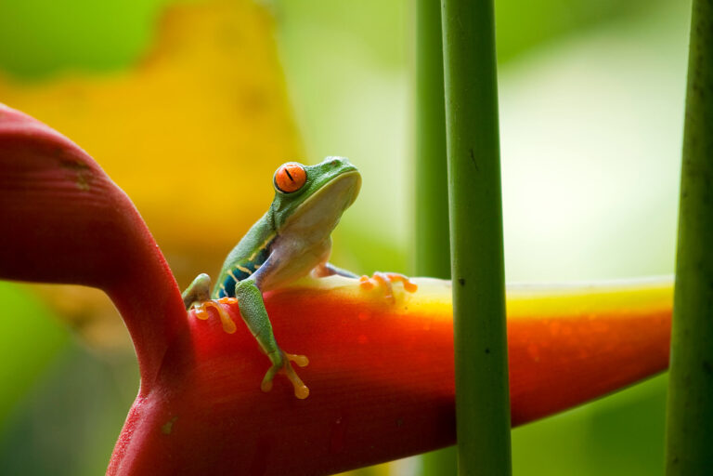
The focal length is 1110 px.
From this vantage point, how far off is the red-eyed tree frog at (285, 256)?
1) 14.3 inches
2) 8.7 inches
2)

